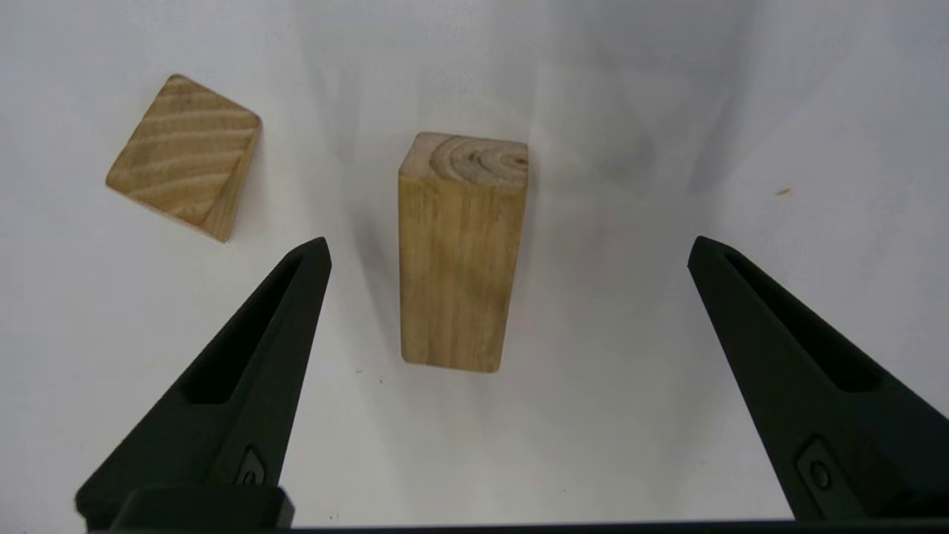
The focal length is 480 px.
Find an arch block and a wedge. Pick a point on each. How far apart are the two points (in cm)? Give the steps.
Arch block: at (460, 253), depth ≈ 11.5 cm
Wedge: at (184, 155), depth ≈ 12.4 cm
Offset across the image ≈ 7.7 cm
Depth offset = 12.4 − 11.5 = 0.9 cm
Straight-line distance = √(offset across the image² + depth offset²) = √(7.7² + 0.9²) = 7.8 cm
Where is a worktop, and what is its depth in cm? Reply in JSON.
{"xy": [630, 371], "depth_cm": 17.8}
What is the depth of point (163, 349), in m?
0.191
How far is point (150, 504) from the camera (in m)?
0.058
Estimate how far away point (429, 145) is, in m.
0.121
